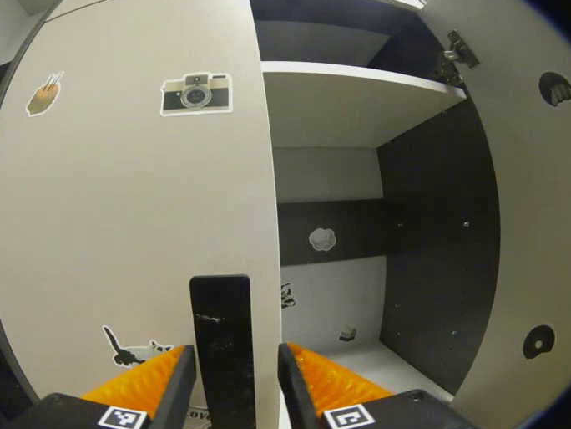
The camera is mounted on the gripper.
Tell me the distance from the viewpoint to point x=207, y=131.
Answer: roughly 161 mm
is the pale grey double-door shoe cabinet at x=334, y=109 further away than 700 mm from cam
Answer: no
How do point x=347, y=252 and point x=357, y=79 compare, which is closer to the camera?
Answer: point x=357, y=79
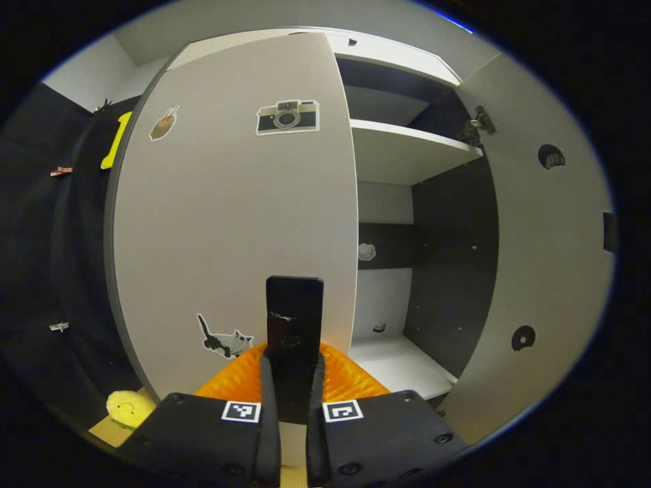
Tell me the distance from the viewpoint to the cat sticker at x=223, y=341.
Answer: roughly 149 mm
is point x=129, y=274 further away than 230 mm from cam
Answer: no
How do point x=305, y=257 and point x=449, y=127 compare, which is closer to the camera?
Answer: point x=305, y=257
